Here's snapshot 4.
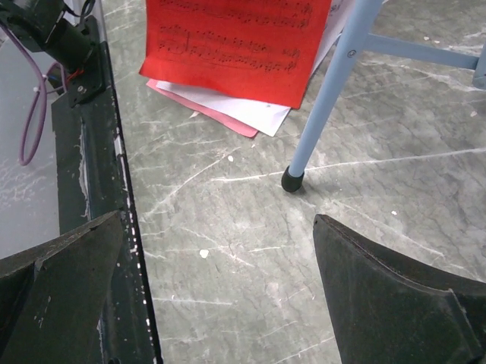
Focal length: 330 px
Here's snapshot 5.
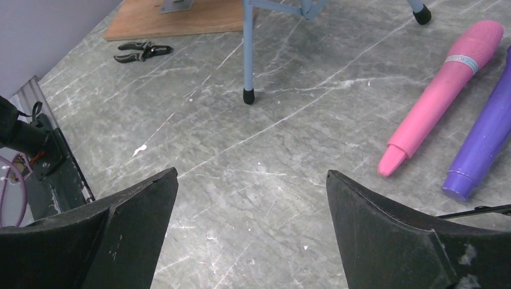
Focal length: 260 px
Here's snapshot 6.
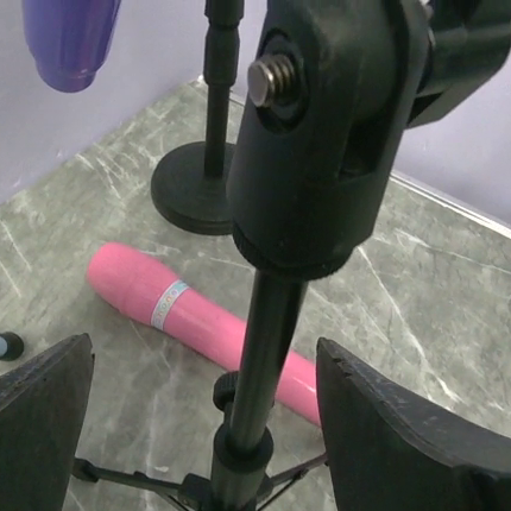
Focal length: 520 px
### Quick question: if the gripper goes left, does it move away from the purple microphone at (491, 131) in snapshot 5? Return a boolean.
true

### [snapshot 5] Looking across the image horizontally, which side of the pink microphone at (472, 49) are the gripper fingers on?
left

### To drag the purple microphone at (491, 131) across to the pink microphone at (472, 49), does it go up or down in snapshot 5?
up

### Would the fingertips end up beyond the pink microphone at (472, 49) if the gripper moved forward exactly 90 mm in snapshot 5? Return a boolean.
false

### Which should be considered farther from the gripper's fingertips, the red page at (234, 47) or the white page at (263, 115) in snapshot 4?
the red page

